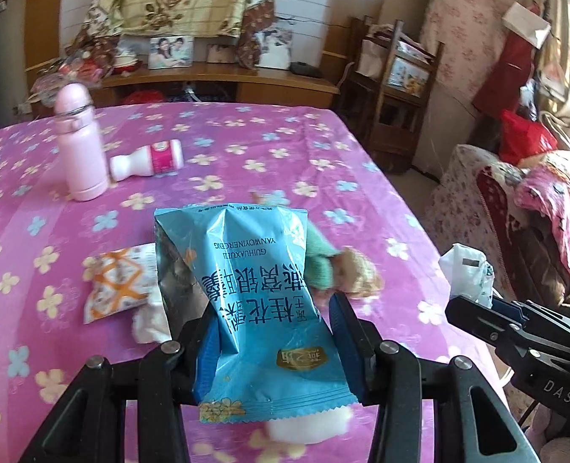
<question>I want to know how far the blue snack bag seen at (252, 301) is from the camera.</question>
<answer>0.112 meters</answer>
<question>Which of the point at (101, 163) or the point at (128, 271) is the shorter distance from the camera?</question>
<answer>The point at (128, 271)</answer>
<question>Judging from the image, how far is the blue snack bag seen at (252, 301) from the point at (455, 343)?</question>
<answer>0.279 meters</answer>
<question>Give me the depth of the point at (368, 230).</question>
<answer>0.360 meters</answer>
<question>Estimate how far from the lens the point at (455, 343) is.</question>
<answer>0.245 meters</answer>
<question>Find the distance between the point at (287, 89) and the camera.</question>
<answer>1.263 meters</answer>
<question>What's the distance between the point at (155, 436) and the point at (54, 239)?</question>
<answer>0.336 meters</answer>
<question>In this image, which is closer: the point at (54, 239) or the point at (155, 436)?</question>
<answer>The point at (155, 436)</answer>
